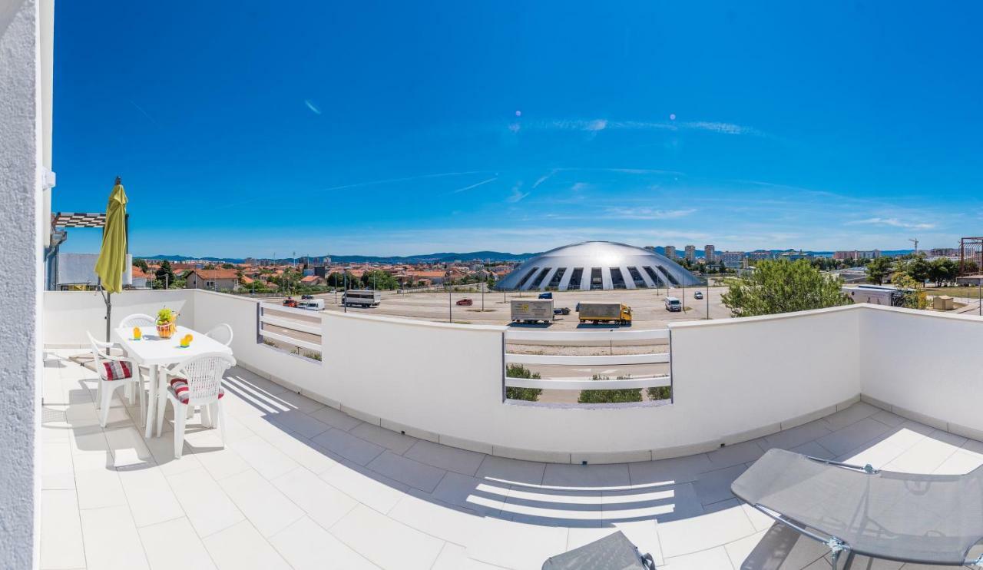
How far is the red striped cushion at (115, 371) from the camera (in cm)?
346.2
